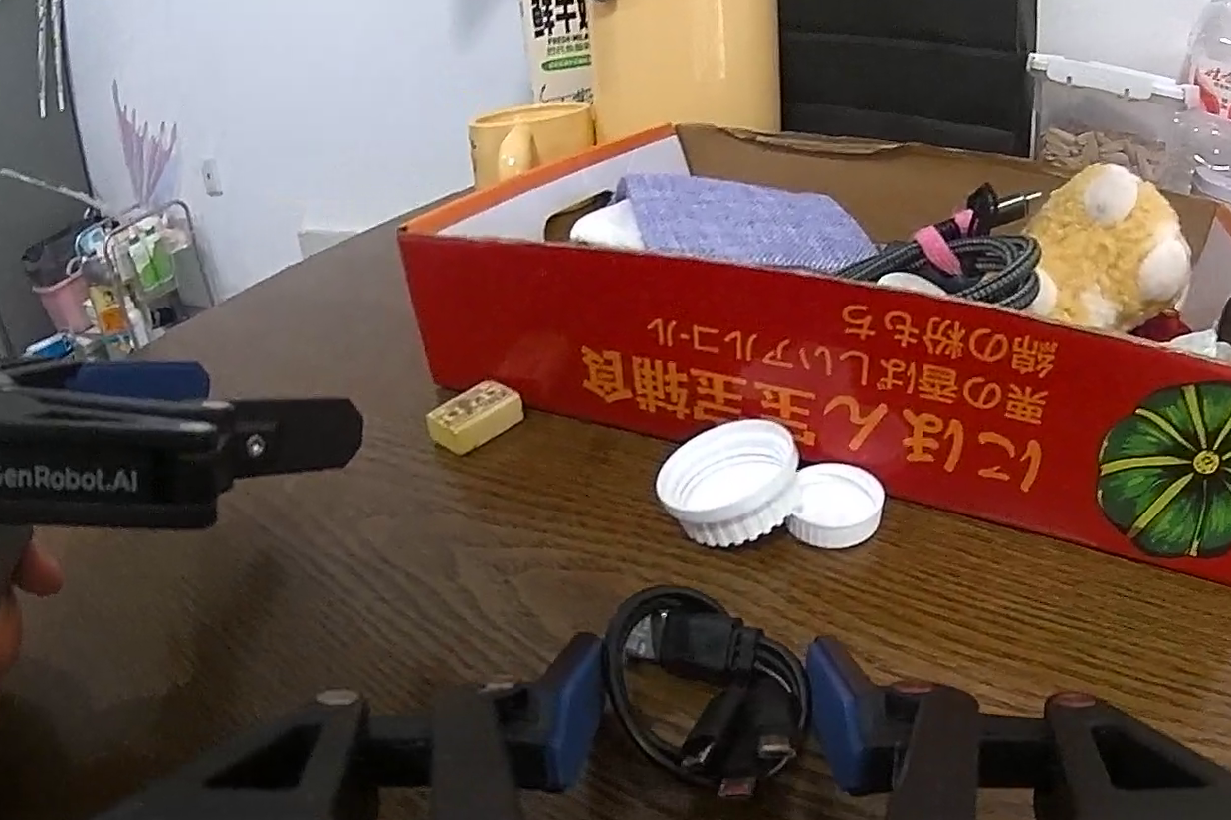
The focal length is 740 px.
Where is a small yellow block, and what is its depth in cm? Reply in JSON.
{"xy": [476, 416], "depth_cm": 26.0}
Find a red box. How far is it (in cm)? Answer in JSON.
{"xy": [984, 411], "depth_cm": 19.3}
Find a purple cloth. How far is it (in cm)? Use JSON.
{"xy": [686, 214], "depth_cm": 28.0}
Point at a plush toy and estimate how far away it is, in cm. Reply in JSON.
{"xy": [1117, 259], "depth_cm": 22.0}
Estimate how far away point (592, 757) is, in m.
0.157
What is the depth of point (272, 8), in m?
0.932
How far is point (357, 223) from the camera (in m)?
1.102
